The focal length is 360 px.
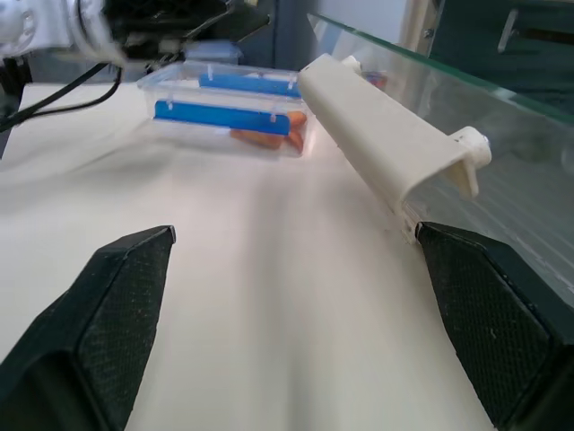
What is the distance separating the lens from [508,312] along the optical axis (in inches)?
2.46

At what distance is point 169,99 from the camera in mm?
379

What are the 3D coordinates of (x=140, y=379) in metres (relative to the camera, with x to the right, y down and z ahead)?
(-0.029, 0.034, 0.073)

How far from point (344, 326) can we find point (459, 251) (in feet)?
0.473

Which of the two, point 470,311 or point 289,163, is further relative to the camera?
point 289,163

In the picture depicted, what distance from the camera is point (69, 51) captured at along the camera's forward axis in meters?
0.264

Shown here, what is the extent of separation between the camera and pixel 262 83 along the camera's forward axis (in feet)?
1.572

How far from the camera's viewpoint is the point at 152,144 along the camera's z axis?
412mm

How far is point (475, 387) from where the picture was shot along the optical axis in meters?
0.071

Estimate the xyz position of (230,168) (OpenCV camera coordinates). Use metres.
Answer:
(-0.055, -0.048, 0.375)

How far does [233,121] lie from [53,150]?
19.6 centimetres

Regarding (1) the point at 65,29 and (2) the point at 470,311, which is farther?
(1) the point at 65,29

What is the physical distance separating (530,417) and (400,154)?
0.268 feet

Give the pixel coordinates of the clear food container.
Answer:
(230, 117)

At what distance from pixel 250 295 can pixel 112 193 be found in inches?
6.97

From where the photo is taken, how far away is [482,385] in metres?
0.069

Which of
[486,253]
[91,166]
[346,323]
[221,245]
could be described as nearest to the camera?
[486,253]

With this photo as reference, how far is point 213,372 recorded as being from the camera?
18.2cm
